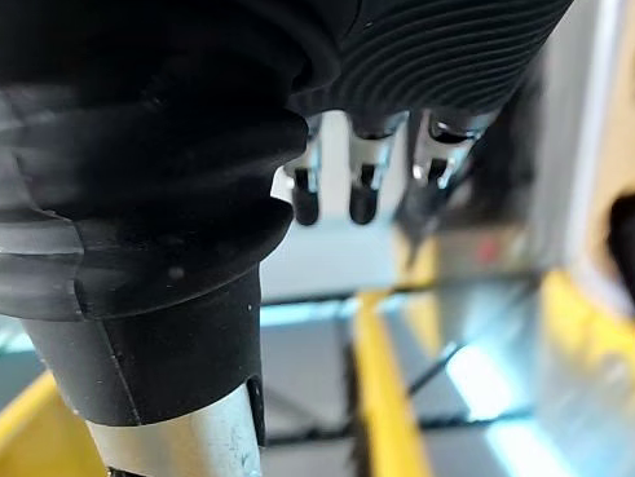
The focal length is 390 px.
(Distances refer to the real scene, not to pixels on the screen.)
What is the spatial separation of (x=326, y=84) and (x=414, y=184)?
11.3 cm

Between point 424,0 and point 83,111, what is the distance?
2.36 inches

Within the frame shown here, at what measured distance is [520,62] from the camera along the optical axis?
9.4 centimetres

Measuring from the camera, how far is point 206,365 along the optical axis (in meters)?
0.073

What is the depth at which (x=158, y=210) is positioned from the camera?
58 millimetres

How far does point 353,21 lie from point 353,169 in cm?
11.0

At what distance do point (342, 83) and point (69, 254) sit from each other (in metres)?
0.067

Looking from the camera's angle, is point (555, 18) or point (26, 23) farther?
point (555, 18)

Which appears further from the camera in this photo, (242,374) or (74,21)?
(242,374)

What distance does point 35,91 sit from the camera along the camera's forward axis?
1.94 inches

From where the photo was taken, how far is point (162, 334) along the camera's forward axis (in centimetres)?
6.6

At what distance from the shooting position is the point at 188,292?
0.063 metres

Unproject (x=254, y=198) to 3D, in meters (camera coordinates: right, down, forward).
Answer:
(-0.011, -0.007, 0.071)

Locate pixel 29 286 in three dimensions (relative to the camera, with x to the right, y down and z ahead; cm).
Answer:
(-4.4, 0.7, 5.8)

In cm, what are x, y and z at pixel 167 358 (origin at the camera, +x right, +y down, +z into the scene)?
(-2.7, 2.2, 6.9)

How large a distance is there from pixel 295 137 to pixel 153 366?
49 mm

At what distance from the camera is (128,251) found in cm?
5.9

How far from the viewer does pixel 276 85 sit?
0.224ft

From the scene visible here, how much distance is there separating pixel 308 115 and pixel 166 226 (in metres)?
0.055

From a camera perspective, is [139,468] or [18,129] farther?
[139,468]

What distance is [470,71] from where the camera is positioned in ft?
0.309
